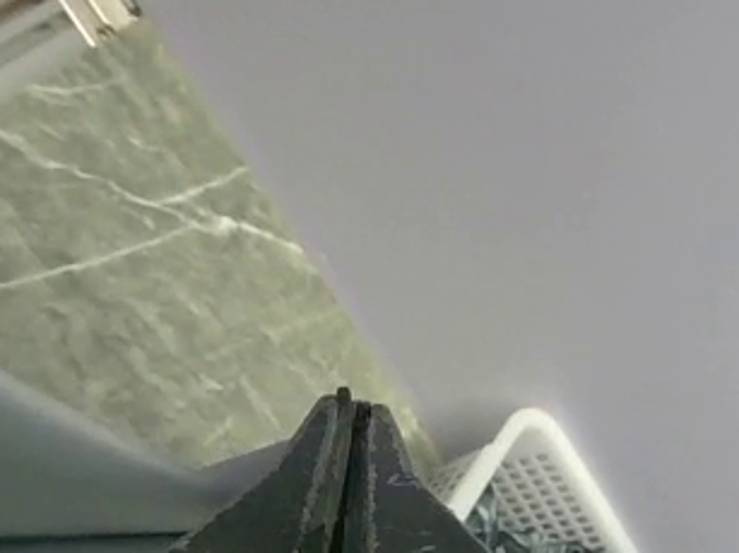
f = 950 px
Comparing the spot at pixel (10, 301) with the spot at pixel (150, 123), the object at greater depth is the spot at pixel (150, 123).
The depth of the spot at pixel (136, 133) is 584 mm.
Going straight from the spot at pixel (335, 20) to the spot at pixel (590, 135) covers 162 mm.
